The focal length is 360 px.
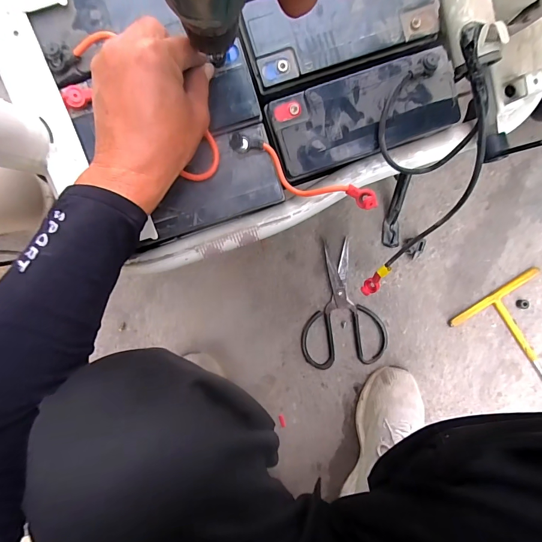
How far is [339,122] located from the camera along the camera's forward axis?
0.337m

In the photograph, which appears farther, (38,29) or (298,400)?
(298,400)

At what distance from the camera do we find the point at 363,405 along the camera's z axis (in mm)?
582

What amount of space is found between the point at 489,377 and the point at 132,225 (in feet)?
2.070

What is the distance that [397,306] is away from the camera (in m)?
0.616

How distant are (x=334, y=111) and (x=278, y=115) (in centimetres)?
5.2

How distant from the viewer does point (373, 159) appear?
368 millimetres

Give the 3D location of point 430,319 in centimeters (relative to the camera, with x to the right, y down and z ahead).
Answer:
(27.3, 8.4, 61.2)

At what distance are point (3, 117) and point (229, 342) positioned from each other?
1.395ft

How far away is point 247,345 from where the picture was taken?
0.603 meters

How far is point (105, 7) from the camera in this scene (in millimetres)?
309

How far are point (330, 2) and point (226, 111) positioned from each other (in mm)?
133

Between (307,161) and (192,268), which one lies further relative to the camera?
(192,268)

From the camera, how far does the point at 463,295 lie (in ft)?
2.014

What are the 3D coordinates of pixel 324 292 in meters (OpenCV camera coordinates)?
(0.092, 0.037, 0.612)

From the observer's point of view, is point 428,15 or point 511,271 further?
point 511,271

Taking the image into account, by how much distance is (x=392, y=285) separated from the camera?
617 mm

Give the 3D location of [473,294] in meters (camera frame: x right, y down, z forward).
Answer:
(0.348, 0.041, 0.613)

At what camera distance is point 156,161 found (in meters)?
0.254

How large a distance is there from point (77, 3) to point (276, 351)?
50.5 cm

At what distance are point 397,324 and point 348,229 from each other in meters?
0.184
